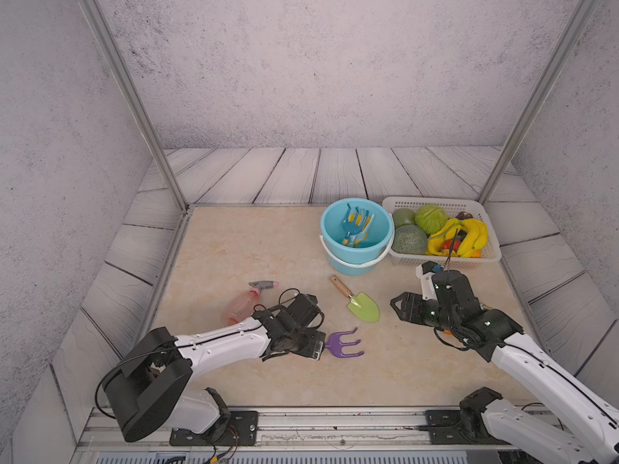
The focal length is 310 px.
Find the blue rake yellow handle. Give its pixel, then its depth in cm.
(357, 219), 101.3 cm
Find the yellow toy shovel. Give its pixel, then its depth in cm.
(366, 227), 100.4 cm
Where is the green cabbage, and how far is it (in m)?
(430, 219), 0.999 m
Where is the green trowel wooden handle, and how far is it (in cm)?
(362, 308), 94.8 cm
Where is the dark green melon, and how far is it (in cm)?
(408, 239), 97.3 cm
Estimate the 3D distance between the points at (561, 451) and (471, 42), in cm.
91.4
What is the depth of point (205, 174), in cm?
116.3
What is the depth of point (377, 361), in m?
0.854
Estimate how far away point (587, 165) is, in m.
0.782
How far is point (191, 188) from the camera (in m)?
1.212
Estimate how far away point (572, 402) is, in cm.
44.3
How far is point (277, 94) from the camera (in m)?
0.942
